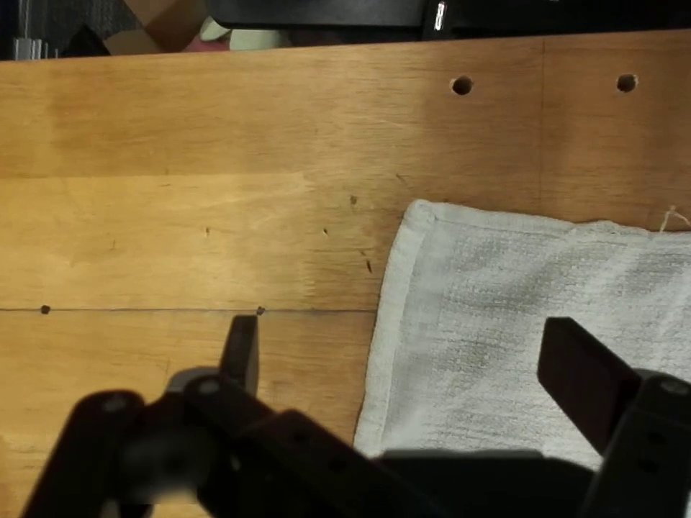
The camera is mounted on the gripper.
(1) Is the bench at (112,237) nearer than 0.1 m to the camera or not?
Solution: nope
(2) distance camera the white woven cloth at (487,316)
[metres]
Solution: 0.291 m
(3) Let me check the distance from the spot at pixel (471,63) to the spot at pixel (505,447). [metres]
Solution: 0.205 m
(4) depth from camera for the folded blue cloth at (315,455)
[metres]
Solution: This image doesn't seem to have a folded blue cloth in it.
